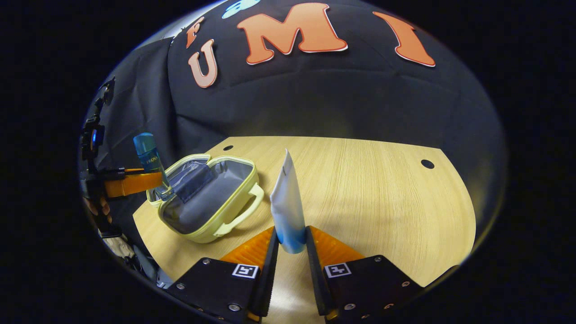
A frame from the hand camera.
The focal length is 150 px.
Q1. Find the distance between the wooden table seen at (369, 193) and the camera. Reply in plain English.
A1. Along the camera's viewing axis, the wooden table seen at (369, 193) is 0.288 meters out.

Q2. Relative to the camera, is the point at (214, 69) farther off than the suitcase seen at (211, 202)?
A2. yes

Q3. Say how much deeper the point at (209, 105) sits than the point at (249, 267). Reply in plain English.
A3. The camera's distance to the point at (209, 105) is greater than its distance to the point at (249, 267) by 0.562 meters.

